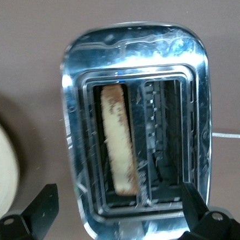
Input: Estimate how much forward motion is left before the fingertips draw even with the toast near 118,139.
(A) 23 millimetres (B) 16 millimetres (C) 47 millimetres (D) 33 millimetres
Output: D
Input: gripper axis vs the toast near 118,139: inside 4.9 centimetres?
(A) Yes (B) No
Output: A
